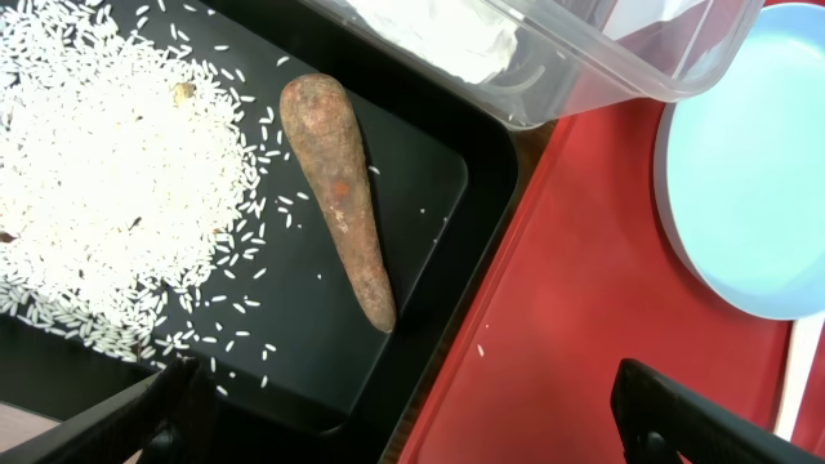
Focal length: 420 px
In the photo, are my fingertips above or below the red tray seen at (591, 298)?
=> In the photo, the fingertips are below the red tray seen at (591, 298).
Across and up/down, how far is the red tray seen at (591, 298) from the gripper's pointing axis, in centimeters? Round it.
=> In the gripper's frame, pointing the fingers straight at the red tray seen at (591, 298) calls for a shift of 10 cm to the right and 7 cm down.
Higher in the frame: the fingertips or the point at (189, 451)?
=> The fingertips are higher in the frame.
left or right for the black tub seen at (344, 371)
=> Going by the photo, left.
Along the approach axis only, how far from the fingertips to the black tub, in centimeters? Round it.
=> Roughly 9 cm ahead of the tips.
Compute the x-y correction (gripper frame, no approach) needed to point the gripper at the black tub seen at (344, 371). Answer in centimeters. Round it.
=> Shift 3 cm to the left and 9 cm down.
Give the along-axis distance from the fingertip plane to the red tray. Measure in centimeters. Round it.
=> About 13 cm, forward only.
